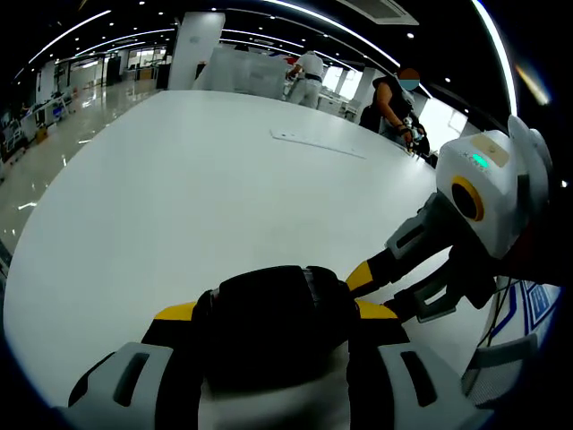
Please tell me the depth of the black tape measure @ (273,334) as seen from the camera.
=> 6.6 cm
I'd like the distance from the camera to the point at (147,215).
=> 17.2 cm
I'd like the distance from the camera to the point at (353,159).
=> 49.1 cm
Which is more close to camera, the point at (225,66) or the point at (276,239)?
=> the point at (276,239)
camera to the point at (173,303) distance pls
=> 12.4 cm
